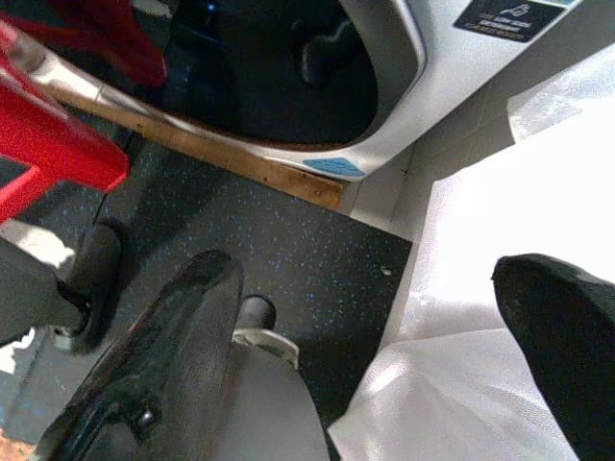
[request] Figure out whether pixel <224, 355> or pixel <399, 232> is nearer the camera. Tell me briefly.
[reply] pixel <224, 355>
[request] What's the depth of pixel <555, 318> in this frame (inches)? Tell me briefly.
[reply] That's 3.1 in.
[request] What distance separates pixel <14, 395> from the camera (inches)? Tell me briefly.
[reply] Approximately 22.8 in.
[request] I'd like the distance from the camera to pixel <247, 219>. Answer in inches. Tell me briefly.
[reply] It's about 24.4 in away.
[request] Could you tell me how far apart pixel <171, 143> and pixel <555, 318> really are (inches)? Tell me briefly.
[reply] roughly 27.8 in
[request] Tell me the distance from the camera to pixel <171, 143>. Answer in inches. Tell me briefly.
[reply] About 27.4 in.
[request] how far away is pixel <368, 377> from the camera in this shot
Answer in inches. Tell me briefly.
[reply] That's 10.6 in.
